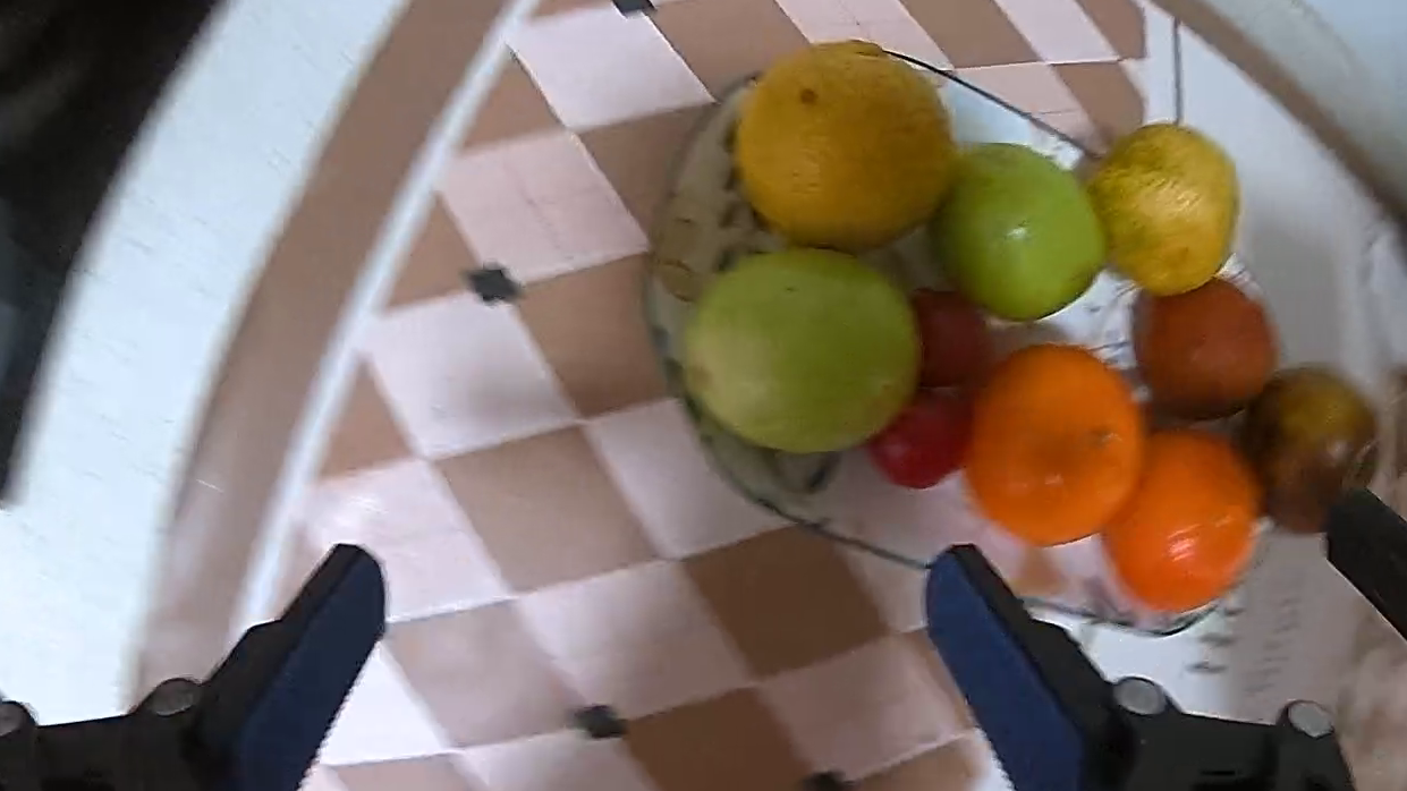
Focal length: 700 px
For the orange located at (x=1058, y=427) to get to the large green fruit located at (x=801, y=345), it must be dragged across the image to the left.
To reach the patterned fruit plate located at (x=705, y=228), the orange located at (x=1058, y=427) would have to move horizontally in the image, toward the left.
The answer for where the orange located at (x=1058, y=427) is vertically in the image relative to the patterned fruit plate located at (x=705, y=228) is down.
